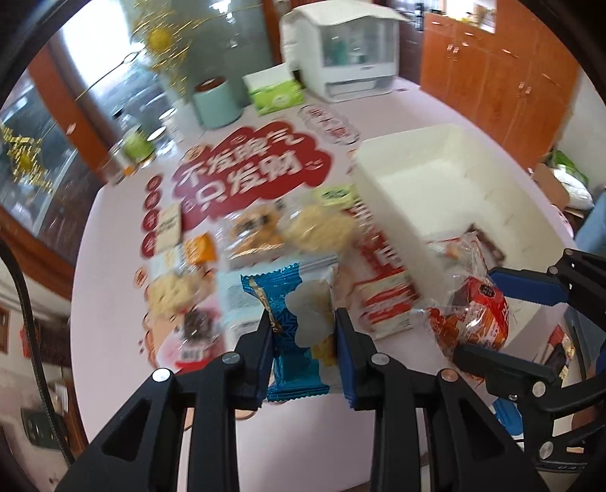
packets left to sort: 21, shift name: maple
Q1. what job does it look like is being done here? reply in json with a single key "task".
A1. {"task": "picking up packaged snacks from the table, probably to sort them into the white bin"}

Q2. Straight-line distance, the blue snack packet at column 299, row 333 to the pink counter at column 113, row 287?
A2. As the crow flies, the blue snack packet at column 299, row 333 to the pink counter at column 113, row 287 is 17.5 inches.

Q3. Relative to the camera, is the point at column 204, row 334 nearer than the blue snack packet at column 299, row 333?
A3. no

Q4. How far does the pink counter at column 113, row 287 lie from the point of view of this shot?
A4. The pink counter at column 113, row 287 appears at a camera distance of 13.6 inches.

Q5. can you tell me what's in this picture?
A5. a black gripper is holding a blue snack packet over a pale pink table with other packaged snacks and a white bin, while another gripper on the right holds a red packet.

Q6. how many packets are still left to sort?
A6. there are 21 packets left to sort.

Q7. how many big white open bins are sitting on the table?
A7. there is one big white open bin on the table.

